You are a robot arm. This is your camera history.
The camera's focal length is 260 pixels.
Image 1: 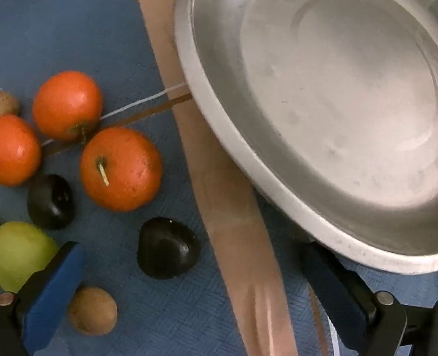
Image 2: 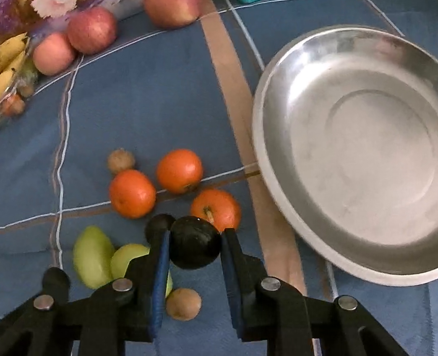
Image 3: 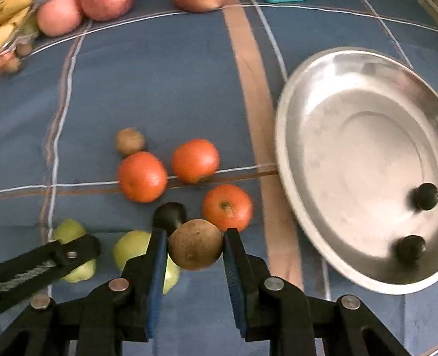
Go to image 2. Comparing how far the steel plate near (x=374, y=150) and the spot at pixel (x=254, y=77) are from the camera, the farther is the spot at pixel (x=254, y=77).
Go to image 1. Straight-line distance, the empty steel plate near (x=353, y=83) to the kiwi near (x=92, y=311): 17.6 centimeters.
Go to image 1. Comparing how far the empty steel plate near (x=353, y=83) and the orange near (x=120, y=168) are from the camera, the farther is the empty steel plate.
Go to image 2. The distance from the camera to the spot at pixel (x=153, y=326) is 6.6 centimeters.
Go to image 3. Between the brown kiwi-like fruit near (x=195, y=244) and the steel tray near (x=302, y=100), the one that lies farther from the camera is the steel tray.
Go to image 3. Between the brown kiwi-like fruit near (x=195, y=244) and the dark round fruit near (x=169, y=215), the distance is 7.9 centimeters.
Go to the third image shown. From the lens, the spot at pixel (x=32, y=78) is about 26.3 centimeters away.
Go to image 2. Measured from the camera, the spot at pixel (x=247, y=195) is 20.1 centimeters away.
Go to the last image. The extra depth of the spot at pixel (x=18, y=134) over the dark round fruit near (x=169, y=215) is 4.9 centimeters.
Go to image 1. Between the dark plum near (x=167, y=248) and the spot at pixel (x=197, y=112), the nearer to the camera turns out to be the dark plum near (x=167, y=248).
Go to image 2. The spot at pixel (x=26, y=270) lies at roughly 21.8 centimeters from the camera.
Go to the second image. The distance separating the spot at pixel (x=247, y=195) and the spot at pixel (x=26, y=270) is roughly 25.5 centimeters.
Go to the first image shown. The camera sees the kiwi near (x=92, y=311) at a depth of 9.3 centimeters.
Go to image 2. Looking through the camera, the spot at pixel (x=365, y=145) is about 19.6 centimeters away.
